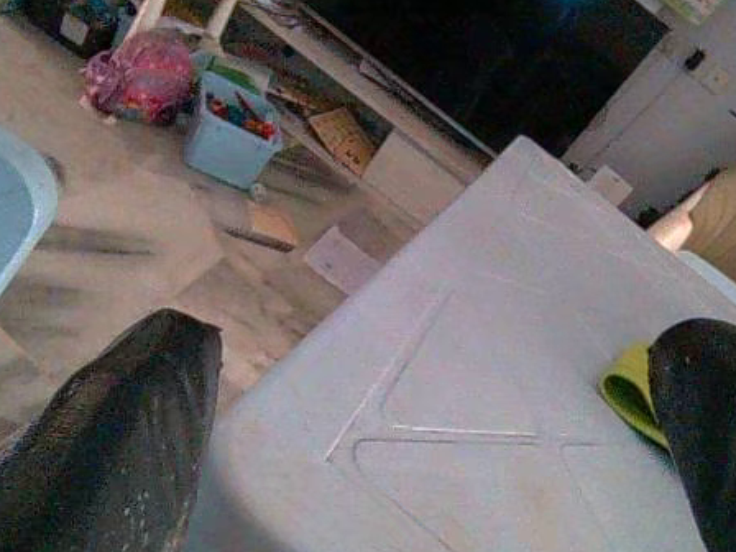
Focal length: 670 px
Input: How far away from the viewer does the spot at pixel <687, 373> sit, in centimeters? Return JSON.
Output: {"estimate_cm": 9.1}
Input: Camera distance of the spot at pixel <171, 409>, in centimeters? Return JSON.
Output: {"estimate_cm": 8.1}
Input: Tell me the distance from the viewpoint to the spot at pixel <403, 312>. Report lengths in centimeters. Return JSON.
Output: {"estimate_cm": 25.6}
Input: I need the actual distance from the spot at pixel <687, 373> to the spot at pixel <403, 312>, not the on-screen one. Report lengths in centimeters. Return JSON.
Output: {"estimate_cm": 16.8}
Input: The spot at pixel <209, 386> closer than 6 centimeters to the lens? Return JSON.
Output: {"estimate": false}
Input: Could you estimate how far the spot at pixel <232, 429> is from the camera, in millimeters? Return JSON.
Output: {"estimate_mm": 160}
